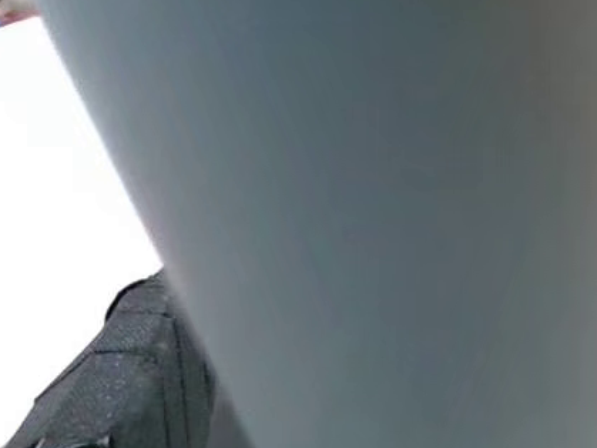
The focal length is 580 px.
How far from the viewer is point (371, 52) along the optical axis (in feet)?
0.12

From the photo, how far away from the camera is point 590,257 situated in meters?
0.04

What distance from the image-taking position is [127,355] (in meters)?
0.07

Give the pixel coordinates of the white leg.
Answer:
(460,201)

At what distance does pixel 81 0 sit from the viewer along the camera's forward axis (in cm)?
4.4

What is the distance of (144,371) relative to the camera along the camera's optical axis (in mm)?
66

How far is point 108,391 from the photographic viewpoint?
0.211ft

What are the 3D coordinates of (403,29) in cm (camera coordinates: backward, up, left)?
(-3.6, 1.2, -0.7)

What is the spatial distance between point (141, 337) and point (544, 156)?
5.1cm

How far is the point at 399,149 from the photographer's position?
0.04 metres

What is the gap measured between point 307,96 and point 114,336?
4.6 cm

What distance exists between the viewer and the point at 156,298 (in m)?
0.08

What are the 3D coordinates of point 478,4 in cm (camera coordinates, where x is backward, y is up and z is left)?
(-3.4, 1.4, -1.1)
